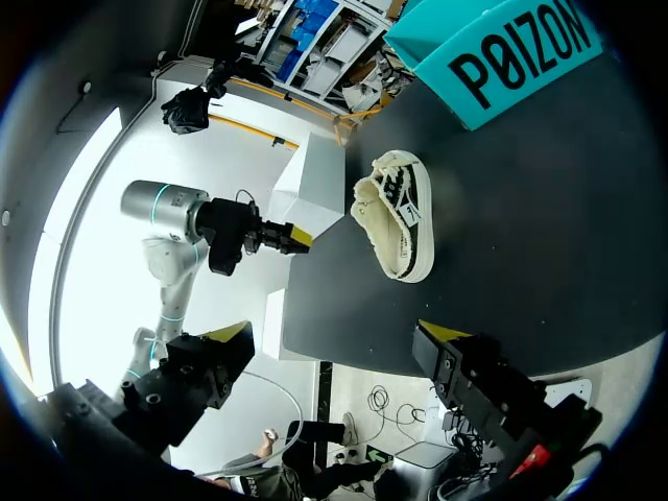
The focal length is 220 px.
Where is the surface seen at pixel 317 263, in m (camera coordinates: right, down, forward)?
(-0.053, 0.046, 0.666)

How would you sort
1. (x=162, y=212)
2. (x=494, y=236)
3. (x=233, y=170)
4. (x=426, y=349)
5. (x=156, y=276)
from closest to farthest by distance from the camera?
1. (x=426, y=349)
2. (x=494, y=236)
3. (x=162, y=212)
4. (x=156, y=276)
5. (x=233, y=170)

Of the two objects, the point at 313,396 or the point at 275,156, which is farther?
the point at 275,156

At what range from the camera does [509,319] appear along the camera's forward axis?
0.187 metres

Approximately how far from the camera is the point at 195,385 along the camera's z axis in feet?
0.168

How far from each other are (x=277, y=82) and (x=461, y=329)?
2.558 metres

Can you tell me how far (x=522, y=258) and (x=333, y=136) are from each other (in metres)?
2.444

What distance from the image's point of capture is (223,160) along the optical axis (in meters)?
1.668

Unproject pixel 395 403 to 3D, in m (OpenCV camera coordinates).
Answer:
(0.363, 0.940, 1.056)

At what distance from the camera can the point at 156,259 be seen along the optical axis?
307 mm

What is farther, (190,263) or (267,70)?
(267,70)

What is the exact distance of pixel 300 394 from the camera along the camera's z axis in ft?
5.003

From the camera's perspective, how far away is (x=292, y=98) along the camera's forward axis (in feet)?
5.691

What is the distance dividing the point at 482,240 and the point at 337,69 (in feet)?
7.391

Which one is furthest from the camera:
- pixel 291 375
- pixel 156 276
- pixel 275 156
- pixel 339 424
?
pixel 275 156

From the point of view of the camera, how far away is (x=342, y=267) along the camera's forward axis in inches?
21.16

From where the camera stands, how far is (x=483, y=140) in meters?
0.261

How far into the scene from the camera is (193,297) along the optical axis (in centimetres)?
132.1

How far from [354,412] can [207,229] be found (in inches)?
65.00

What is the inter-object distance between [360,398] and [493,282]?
1504mm

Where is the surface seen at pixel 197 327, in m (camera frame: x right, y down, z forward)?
(-0.984, 0.565, 1.281)

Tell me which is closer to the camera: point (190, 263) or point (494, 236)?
point (494, 236)

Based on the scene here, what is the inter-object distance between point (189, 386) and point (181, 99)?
5.774 ft
